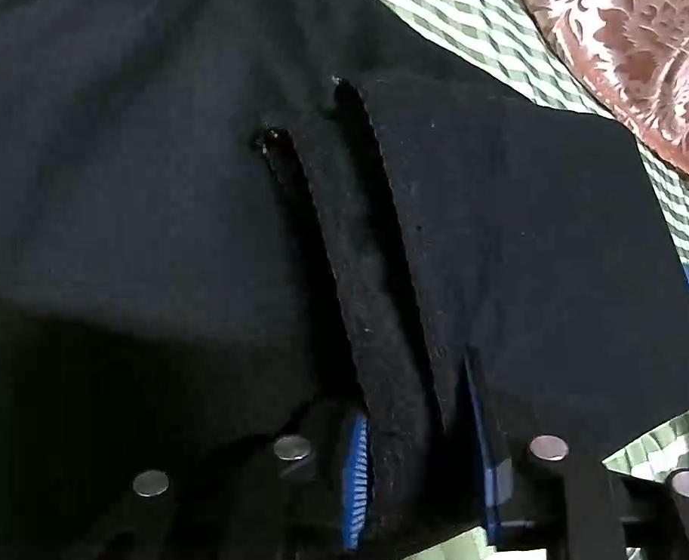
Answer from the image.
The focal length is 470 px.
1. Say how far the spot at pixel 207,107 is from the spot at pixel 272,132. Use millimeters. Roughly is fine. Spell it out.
twenty-one millimetres
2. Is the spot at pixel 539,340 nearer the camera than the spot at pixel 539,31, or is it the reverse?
the spot at pixel 539,340
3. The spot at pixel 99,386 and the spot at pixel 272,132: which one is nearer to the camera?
the spot at pixel 99,386
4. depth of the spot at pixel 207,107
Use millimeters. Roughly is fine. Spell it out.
one hundred twenty-five millimetres
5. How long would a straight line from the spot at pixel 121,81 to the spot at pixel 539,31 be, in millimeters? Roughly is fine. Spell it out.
four hundred thirty-three millimetres
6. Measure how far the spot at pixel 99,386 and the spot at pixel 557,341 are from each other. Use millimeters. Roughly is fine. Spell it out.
one hundred forty-eight millimetres
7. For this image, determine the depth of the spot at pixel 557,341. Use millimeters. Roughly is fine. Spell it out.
one hundred fifty-seven millimetres
